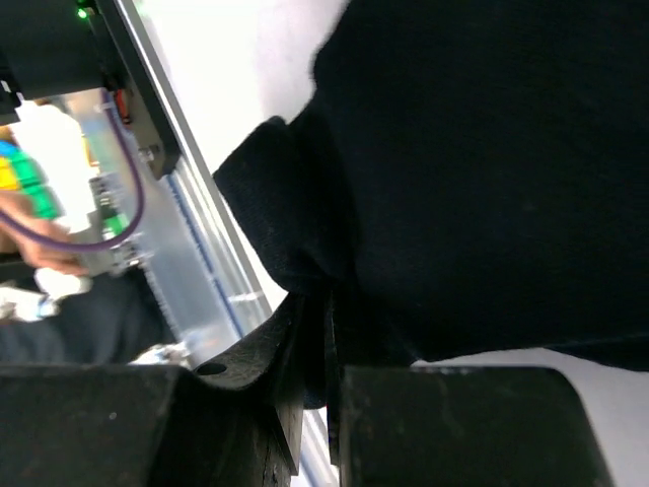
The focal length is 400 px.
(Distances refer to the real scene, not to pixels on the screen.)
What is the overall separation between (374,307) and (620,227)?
70 mm

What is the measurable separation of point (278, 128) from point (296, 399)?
8.2 cm

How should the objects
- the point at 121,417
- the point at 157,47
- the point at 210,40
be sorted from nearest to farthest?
1. the point at 121,417
2. the point at 210,40
3. the point at 157,47

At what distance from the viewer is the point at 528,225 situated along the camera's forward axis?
3.19 inches

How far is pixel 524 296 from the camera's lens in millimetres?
88

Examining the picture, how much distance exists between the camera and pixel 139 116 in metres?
0.28

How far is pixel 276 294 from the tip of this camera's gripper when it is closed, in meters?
0.08

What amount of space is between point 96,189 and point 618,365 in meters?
0.80

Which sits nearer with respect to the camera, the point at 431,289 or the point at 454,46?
the point at 454,46

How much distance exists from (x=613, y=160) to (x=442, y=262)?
4.3 cm

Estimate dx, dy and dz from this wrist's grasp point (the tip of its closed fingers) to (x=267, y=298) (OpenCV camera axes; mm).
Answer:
(-35, 17, 95)

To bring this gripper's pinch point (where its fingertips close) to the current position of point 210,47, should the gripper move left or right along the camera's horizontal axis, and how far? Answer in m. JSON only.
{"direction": "left", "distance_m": 0.047}

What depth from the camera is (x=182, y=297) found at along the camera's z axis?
49.3 cm

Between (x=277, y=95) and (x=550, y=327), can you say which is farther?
(x=277, y=95)

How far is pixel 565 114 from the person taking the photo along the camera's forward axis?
68 millimetres

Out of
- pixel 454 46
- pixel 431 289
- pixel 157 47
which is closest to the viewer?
pixel 454 46

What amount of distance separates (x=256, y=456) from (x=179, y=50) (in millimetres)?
198

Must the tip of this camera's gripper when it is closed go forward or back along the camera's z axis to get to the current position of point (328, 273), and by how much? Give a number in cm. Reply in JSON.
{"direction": "back", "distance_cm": 2.2}

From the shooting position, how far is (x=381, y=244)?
0.11 metres

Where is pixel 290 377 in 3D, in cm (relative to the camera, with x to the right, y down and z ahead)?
(-1.1, 3.5, 10.1)

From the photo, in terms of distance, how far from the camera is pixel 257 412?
0.07 metres

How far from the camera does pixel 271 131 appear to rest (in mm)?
123

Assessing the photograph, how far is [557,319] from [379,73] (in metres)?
0.07

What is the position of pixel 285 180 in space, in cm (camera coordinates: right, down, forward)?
(-1.4, -1.9, 12.2)

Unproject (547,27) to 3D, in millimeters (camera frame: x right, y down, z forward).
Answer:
(35, -35, 65)

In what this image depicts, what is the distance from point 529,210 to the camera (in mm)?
80

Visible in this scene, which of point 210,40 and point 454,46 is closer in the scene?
point 454,46
